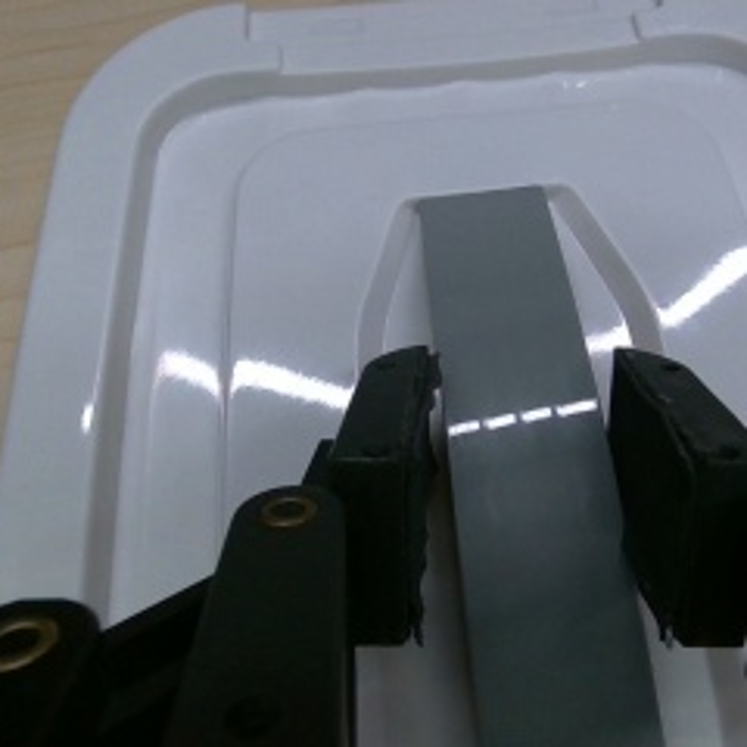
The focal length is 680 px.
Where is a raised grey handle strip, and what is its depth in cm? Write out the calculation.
Position in the image: (508, 312)
Edges: (452, 482), (609, 464)
Size in the image = sqrt((609 - 452)**2 + (482 - 464)**2) = 158 px
True size ~ 2.2 cm
Distance = focal length * true size / size in the image = 680 * 2.2 / 158 = 9.5 cm
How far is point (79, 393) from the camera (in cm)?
12.1
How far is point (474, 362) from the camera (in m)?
0.10
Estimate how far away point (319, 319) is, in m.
0.13
